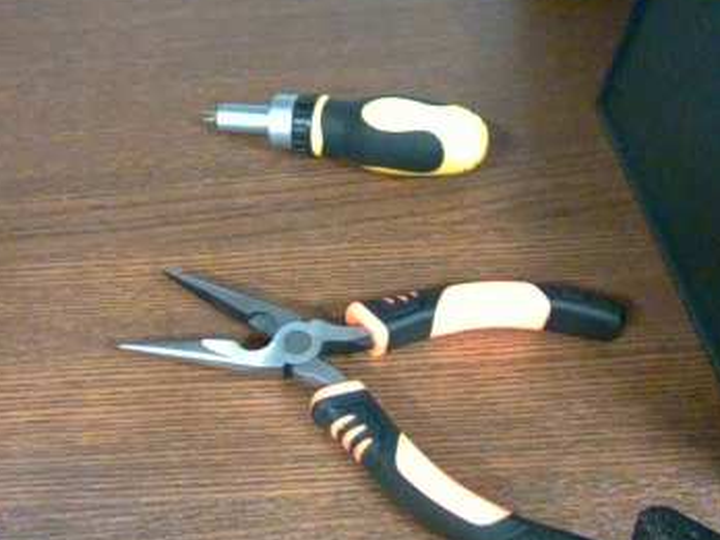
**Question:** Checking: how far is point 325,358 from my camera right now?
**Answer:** 23 cm

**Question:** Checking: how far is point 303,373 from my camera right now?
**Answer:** 21 cm

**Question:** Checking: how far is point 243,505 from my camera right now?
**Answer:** 20 cm

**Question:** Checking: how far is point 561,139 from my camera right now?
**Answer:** 29 cm

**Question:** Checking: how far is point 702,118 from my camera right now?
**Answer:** 23 cm

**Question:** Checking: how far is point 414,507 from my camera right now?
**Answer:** 19 cm

